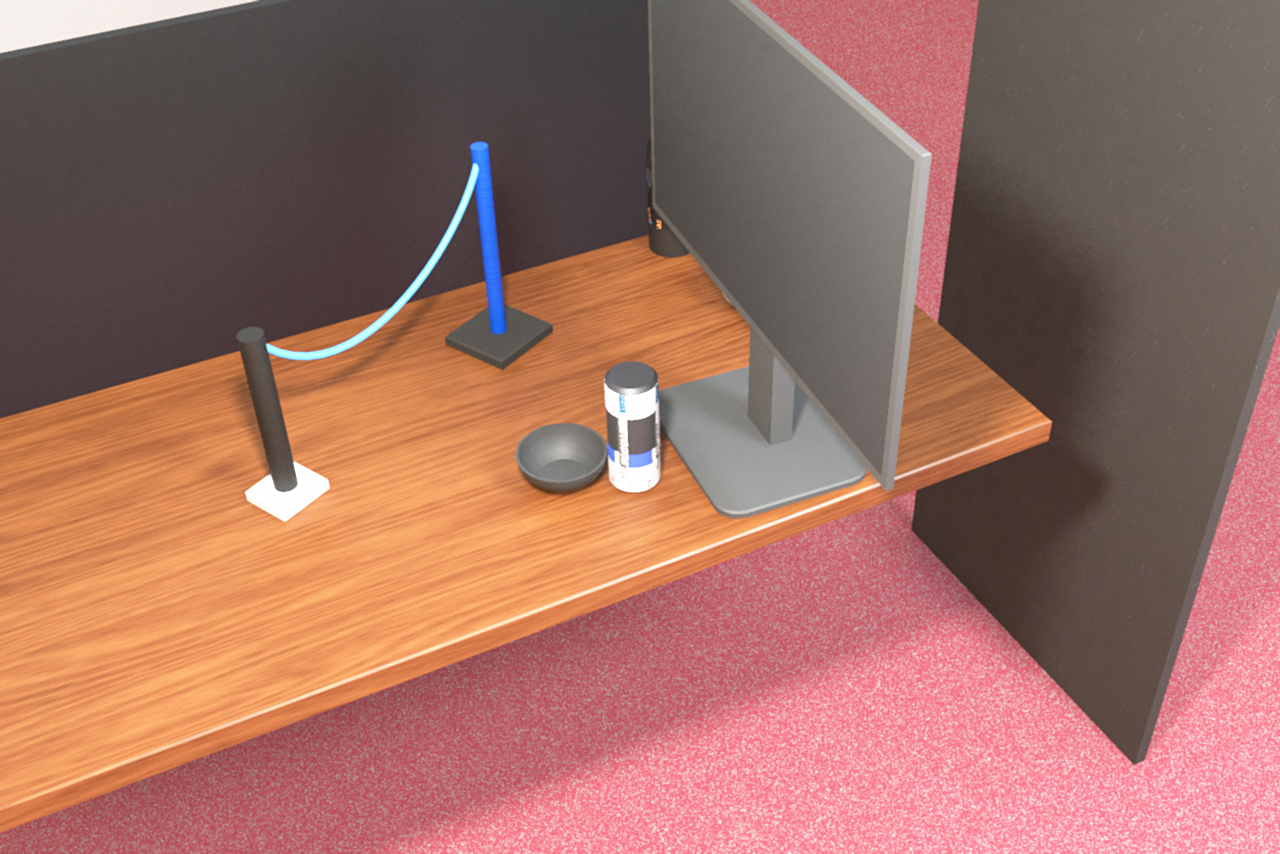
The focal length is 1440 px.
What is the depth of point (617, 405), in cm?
140.5
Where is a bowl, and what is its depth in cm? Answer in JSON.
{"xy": [561, 456], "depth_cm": 151.6}
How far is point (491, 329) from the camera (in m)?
1.676
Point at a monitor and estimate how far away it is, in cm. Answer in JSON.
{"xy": [785, 255], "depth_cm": 132.5}
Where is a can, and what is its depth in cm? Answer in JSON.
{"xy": [633, 426], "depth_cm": 141.7}
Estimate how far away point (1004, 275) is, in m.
2.037
